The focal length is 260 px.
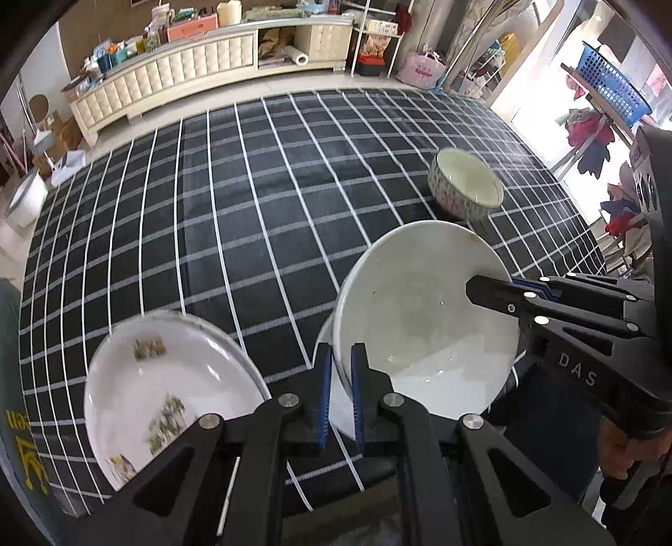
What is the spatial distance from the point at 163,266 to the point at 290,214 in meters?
0.145

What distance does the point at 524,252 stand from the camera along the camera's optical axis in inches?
11.75

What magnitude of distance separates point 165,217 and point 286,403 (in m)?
0.269

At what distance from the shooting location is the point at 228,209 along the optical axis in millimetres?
253

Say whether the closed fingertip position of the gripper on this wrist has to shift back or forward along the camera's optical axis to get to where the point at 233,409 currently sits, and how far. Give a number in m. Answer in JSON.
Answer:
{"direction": "forward", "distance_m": 0.029}

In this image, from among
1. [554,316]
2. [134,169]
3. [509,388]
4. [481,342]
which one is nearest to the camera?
[554,316]

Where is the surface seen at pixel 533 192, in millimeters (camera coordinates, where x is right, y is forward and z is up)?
(373, 369, 171)

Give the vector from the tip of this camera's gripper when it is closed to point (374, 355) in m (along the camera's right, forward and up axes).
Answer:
(0.020, 0.012, -0.007)

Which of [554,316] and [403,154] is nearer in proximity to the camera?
[554,316]

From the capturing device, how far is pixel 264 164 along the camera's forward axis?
11.23 inches

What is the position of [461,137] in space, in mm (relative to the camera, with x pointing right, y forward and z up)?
(229, 389, 270)

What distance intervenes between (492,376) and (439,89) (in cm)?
196.4

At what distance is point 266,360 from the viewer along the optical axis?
0.201 m

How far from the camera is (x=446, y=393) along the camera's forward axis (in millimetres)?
127

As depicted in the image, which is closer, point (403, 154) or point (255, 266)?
point (255, 266)

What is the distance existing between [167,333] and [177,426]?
0.074 metres

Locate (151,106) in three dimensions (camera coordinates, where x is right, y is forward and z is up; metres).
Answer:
(-1.014, 0.858, 0.945)

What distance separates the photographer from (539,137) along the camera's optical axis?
112.1 centimetres

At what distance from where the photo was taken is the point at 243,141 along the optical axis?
0.299m

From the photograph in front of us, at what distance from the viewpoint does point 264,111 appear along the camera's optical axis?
0.334 metres

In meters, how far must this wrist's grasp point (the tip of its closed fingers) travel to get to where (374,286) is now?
0.037

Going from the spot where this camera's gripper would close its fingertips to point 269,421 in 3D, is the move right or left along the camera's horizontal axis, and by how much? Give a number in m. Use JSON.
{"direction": "left", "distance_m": 0.020}

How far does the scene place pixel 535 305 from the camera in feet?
0.329

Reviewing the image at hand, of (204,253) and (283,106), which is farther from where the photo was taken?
(283,106)

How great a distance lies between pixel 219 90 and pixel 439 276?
154.3 cm

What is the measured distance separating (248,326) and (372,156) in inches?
10.39

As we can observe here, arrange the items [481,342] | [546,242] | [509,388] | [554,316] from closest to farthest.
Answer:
[554,316] → [481,342] → [509,388] → [546,242]
